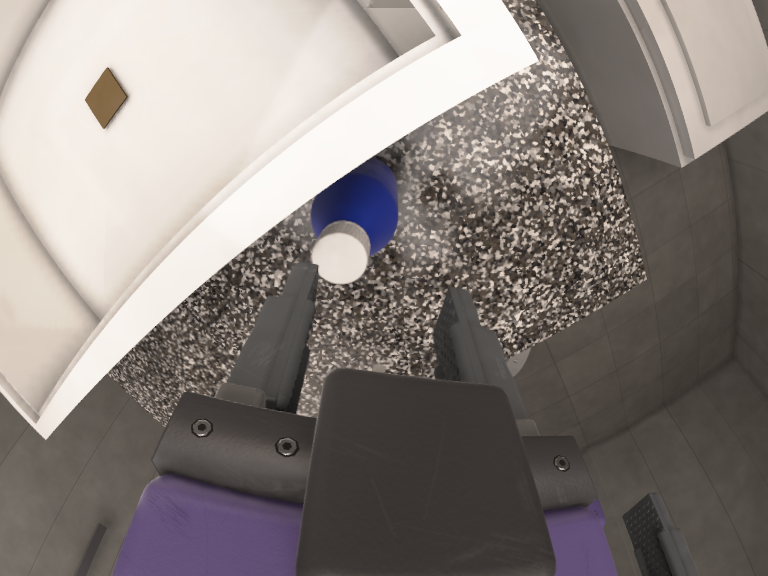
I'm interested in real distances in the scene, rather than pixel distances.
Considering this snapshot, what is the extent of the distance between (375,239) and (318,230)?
4.0 cm

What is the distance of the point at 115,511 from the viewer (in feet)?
3.285

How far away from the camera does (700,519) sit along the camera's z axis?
1084 millimetres

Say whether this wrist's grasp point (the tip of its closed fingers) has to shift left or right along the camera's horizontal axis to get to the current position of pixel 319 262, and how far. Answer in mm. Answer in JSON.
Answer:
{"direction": "left", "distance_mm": 34}

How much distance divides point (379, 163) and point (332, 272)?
0.162 metres

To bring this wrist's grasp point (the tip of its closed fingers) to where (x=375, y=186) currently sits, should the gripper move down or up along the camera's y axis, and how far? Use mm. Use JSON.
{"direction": "up", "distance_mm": 78}

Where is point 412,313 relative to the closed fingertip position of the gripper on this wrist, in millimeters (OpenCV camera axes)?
(36, 24, 268)

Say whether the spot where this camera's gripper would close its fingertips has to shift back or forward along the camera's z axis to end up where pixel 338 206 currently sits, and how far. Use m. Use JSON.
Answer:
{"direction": "forward", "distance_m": 0.068}

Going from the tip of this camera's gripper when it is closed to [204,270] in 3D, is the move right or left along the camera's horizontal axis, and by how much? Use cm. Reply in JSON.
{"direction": "left", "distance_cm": 8.3}

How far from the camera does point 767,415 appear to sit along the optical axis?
114.3cm

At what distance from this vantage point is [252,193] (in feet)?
0.451

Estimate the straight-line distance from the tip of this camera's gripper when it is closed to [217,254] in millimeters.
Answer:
77

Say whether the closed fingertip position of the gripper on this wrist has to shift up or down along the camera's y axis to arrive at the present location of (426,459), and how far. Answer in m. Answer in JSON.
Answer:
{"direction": "down", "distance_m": 0.016}

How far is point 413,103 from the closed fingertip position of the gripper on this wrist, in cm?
8.5

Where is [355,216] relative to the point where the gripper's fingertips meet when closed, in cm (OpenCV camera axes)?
(-1.6, -5.1, 6.2)

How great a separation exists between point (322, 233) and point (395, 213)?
7.7cm

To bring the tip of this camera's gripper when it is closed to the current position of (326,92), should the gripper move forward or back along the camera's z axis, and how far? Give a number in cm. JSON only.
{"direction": "forward", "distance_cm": 12.4}

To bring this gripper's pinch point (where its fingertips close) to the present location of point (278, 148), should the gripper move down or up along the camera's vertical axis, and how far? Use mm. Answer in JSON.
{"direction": "up", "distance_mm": 66}

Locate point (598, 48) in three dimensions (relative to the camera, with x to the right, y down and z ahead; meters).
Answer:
(0.634, -0.707, 0.753)

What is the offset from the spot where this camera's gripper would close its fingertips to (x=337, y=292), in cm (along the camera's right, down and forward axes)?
(-5.2, -0.1, 25.7)
